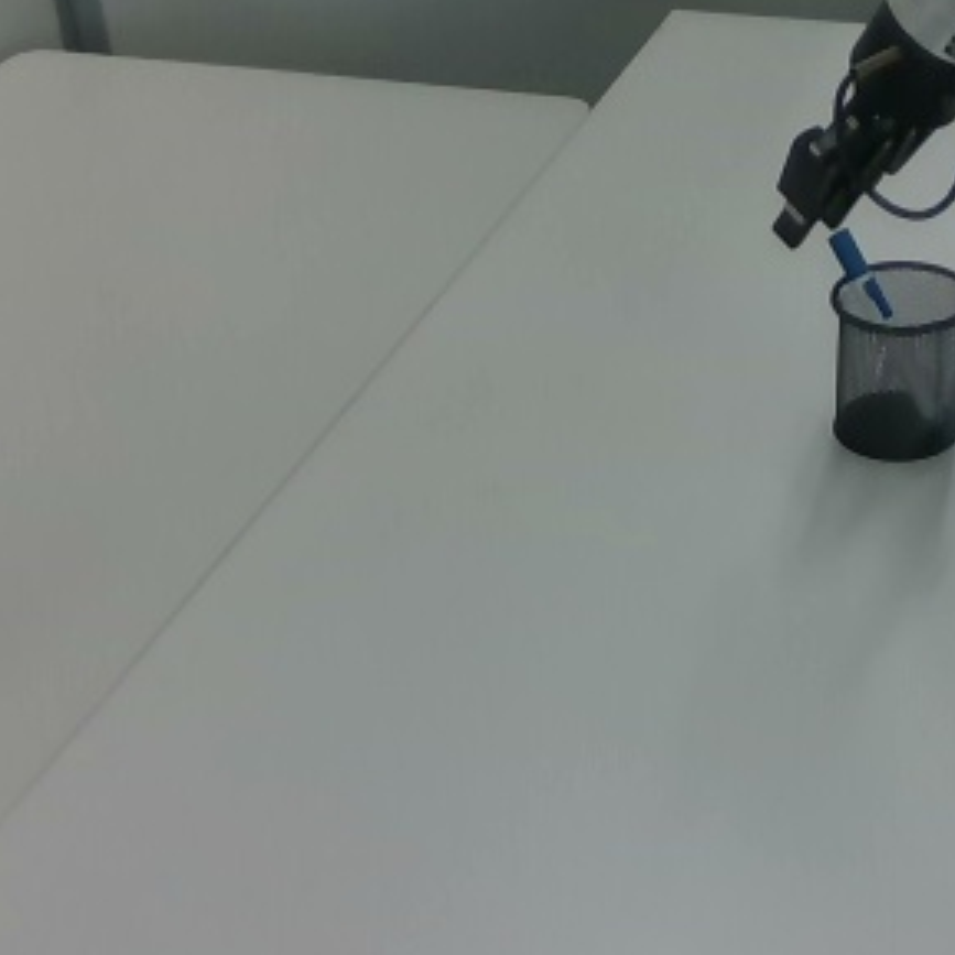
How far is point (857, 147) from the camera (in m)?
1.200
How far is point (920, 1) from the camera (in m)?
1.117
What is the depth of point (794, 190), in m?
1.229
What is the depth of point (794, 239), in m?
1.277
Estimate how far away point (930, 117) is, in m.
1.172
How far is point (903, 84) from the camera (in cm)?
115.7
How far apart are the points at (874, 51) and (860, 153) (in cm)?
7.0
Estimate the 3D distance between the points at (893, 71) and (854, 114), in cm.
4.1
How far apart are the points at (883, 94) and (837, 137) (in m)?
0.037
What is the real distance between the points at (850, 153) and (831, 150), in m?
0.023
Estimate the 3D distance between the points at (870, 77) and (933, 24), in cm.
6.1
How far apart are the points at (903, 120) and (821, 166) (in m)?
0.054
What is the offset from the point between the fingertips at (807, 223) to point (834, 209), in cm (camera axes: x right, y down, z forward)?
1.7, -0.9, 0.3
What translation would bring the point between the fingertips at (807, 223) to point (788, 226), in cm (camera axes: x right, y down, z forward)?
-1.6, 0.7, -2.7
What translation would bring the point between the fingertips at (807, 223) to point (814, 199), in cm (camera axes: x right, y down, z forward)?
-0.6, -0.1, -7.6
